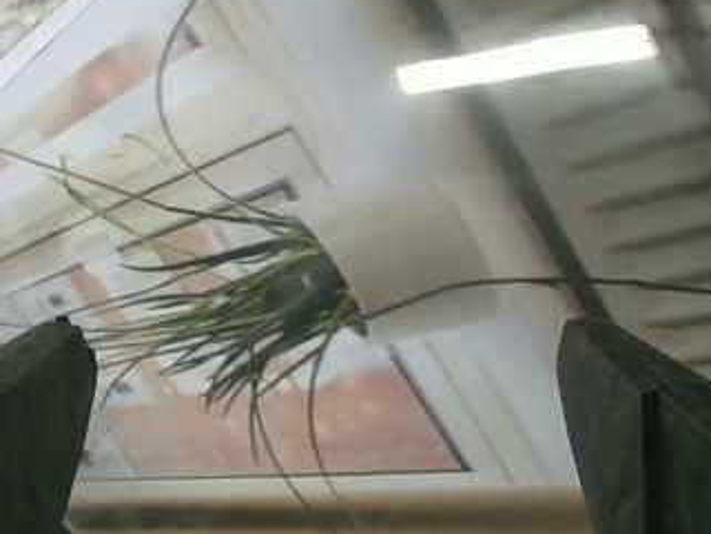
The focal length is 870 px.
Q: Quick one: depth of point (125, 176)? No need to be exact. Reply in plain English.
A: It's 26 cm away.
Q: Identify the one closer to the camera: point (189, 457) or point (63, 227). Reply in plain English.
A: The nearer one is point (63, 227).
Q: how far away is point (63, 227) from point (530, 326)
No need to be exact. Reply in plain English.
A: About 17 cm, straight-line.
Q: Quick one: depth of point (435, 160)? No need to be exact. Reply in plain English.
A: About 20 cm.
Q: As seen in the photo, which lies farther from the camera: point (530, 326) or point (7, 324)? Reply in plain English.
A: Point (7, 324), by depth.
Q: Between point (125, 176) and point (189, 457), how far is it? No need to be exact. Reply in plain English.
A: About 13 cm, straight-line.
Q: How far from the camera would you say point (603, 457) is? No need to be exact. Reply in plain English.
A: The camera is 13 cm from point (603, 457).
